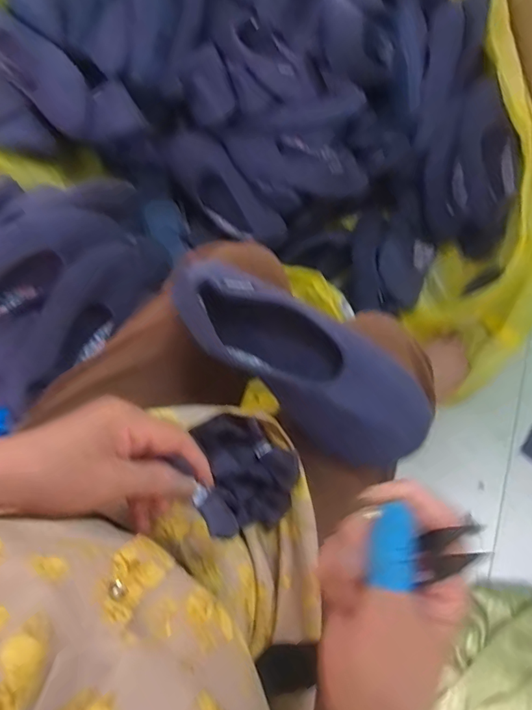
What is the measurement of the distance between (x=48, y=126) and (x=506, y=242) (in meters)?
0.841

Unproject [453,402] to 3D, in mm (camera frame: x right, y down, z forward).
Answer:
(343, 87, 873)

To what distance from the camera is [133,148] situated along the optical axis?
901mm

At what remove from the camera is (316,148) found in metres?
0.857

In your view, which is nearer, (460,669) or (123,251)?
(123,251)

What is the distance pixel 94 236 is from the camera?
0.630m

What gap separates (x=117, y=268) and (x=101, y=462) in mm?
408

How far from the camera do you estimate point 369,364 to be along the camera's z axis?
0.405 meters

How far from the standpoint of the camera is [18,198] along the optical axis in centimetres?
64.2

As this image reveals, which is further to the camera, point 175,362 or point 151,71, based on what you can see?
point 151,71

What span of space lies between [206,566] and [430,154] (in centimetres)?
84.5

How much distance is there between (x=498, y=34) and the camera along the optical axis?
0.841 m

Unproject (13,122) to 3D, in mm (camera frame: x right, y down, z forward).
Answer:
(-412, -378, 801)

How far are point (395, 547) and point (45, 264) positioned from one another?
54.8 cm

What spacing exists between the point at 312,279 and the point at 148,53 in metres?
0.462

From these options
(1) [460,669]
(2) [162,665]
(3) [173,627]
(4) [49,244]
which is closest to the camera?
(2) [162,665]

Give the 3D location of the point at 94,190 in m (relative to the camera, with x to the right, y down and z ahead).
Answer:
(-0.219, -0.209, 0.623)

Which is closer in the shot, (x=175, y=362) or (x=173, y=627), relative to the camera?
(x=173, y=627)

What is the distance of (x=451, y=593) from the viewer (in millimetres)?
229

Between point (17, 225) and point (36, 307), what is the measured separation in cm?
10.2

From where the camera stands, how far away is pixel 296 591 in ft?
1.167

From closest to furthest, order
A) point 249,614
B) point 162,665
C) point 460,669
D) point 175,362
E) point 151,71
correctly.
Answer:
point 162,665, point 249,614, point 175,362, point 460,669, point 151,71

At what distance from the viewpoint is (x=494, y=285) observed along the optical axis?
82.6 cm
